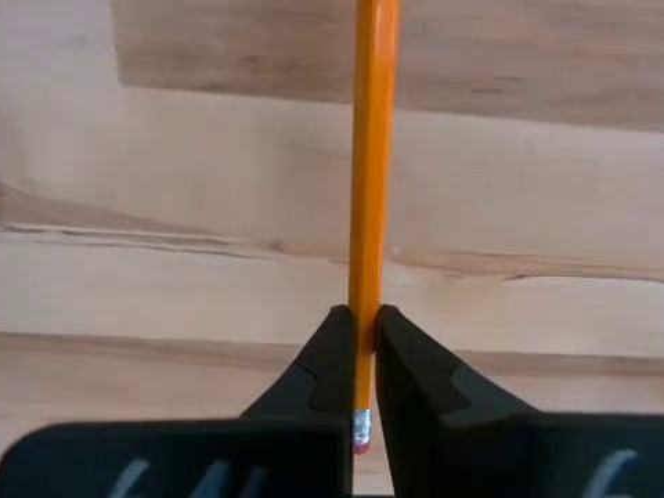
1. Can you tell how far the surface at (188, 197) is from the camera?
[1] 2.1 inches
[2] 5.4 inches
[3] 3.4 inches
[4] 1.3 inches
[2]
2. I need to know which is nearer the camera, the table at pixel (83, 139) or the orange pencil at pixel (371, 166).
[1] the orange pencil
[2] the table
[1]
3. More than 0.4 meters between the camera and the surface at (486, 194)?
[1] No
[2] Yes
[1]
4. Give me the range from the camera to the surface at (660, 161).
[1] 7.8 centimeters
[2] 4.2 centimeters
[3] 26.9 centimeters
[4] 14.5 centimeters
[4]
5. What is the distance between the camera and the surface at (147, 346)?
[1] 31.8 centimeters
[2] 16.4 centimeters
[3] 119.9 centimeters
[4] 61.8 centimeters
[2]
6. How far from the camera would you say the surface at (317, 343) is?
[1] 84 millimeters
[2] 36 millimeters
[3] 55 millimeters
[1]
